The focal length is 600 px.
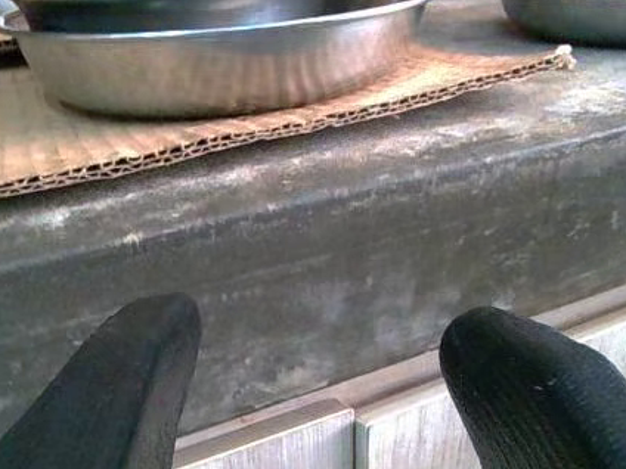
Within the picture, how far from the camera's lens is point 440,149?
202 millimetres

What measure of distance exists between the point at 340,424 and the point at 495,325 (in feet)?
0.47

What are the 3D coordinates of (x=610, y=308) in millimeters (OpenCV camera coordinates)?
(129, 33, 265)

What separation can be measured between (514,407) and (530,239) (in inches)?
6.01

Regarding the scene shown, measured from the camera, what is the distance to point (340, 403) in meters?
0.22

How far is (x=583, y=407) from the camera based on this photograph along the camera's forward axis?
6.7cm

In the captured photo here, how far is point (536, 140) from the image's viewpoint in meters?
0.21

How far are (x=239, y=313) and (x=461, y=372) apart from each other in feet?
0.31

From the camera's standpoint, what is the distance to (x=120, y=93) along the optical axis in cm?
20.7

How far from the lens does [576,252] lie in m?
0.23

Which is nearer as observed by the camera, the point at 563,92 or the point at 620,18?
the point at 563,92

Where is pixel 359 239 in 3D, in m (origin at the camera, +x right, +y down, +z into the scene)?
(0.014, 0.002, 0.187)

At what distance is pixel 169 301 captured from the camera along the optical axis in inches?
3.78

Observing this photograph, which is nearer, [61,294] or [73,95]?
[61,294]

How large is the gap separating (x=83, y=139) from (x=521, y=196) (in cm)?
14.9

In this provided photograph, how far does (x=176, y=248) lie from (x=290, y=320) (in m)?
0.05

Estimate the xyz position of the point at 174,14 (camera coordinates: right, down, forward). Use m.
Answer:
(-0.045, -0.072, 0.201)

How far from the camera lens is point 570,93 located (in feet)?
0.82

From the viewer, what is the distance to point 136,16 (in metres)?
0.20

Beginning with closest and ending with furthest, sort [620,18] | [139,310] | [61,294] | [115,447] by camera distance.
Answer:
1. [115,447]
2. [139,310]
3. [61,294]
4. [620,18]

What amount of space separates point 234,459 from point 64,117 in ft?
0.47

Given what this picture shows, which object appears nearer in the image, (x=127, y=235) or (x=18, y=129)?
(x=127, y=235)

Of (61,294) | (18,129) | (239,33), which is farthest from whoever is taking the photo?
(18,129)
